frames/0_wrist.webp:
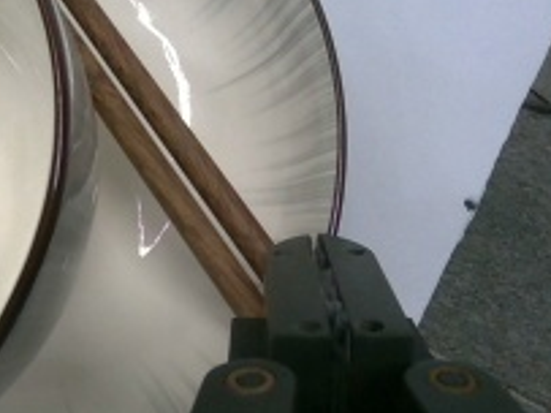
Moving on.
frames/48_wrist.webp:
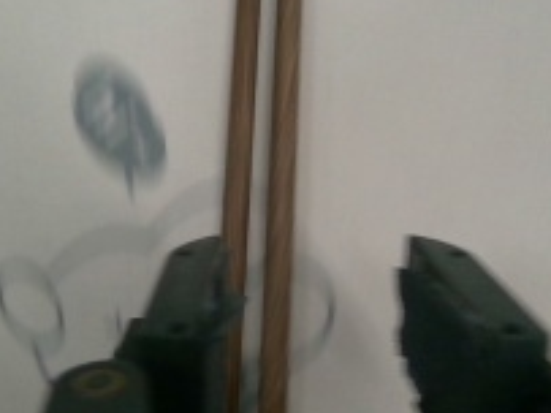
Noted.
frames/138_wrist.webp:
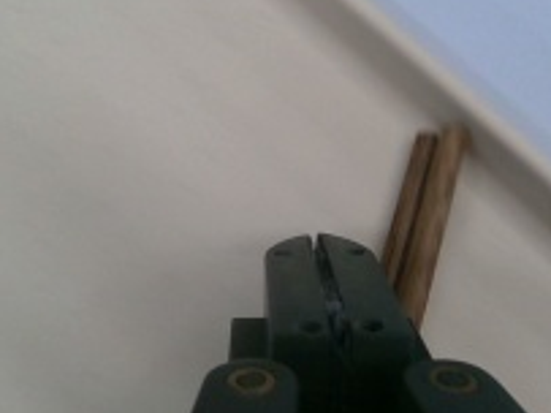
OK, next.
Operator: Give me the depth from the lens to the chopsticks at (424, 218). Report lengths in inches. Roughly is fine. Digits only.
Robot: 4
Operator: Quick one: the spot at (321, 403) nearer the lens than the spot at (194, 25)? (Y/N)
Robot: Y
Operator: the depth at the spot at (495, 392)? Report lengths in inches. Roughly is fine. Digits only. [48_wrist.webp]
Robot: 3
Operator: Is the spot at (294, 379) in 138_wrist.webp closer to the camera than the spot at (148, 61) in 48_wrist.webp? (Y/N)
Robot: Y
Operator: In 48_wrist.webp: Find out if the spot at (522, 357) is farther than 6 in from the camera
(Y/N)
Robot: N
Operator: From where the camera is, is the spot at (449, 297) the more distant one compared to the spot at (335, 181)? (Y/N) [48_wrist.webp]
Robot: N
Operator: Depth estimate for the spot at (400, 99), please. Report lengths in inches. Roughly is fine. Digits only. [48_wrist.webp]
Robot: 6
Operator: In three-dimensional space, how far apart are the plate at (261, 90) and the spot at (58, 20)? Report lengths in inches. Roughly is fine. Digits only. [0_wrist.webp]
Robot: 3
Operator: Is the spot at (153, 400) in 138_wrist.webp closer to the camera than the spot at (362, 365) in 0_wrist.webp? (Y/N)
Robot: N
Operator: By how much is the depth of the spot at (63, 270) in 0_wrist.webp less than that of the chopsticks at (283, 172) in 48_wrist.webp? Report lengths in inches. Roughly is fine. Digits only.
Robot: 2
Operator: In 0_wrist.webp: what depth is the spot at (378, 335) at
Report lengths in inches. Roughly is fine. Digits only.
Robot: 3
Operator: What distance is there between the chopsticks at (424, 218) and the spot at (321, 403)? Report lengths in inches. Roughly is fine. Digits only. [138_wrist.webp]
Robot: 2
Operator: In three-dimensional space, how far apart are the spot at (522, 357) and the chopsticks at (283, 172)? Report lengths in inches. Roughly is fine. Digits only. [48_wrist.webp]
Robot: 3
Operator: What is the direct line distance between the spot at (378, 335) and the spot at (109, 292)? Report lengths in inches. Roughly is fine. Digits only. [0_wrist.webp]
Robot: 3
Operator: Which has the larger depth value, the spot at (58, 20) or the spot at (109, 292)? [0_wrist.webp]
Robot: spot at (109, 292)
